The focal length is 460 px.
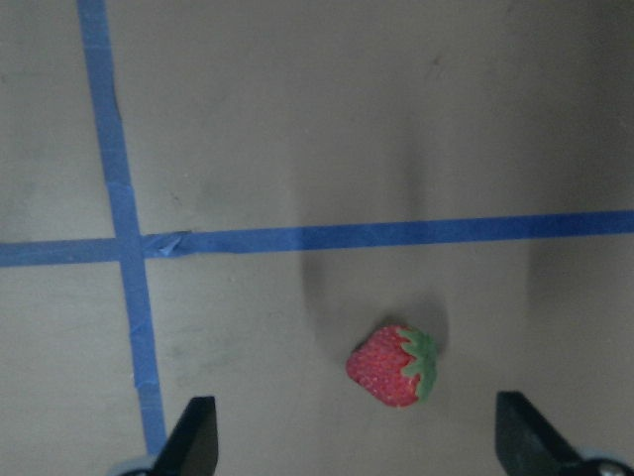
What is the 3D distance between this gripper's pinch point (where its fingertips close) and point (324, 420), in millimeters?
56

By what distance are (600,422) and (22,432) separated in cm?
26.6

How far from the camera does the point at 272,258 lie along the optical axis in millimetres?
189

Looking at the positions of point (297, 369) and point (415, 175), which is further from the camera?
point (297, 369)

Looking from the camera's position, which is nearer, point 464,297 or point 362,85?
point 362,85

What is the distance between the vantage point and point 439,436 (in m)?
0.214

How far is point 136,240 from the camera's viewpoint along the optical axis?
7.28 inches

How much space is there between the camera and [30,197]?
7.06 inches

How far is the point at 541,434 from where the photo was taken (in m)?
0.118

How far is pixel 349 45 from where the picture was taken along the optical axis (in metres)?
0.169

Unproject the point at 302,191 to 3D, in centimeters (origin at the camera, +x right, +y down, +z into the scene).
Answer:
(-0.6, -1.9, 18.2)

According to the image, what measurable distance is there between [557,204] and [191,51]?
15.5 centimetres

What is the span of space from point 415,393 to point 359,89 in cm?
11.6

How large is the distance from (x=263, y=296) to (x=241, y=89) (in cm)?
8.3

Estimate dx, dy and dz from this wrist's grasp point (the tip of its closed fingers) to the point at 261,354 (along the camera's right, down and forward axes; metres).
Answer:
(-0.037, -0.008, 0.040)

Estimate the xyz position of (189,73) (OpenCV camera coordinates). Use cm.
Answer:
(-4.7, -6.1, 17.0)

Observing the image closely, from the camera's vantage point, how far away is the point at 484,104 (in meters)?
0.176

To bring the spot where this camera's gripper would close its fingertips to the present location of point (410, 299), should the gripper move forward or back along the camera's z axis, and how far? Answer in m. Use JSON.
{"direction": "forward", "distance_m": 0.036}

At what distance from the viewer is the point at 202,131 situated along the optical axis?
175mm

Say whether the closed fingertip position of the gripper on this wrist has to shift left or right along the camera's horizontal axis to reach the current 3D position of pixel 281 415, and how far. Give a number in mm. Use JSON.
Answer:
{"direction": "left", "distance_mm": 29}

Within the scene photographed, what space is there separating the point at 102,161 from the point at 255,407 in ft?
0.401

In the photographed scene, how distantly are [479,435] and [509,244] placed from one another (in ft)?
0.304

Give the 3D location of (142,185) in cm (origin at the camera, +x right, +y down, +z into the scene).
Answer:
(-6.9, -2.1, 18.0)

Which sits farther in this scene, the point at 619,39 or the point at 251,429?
the point at 251,429

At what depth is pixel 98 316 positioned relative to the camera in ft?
0.633
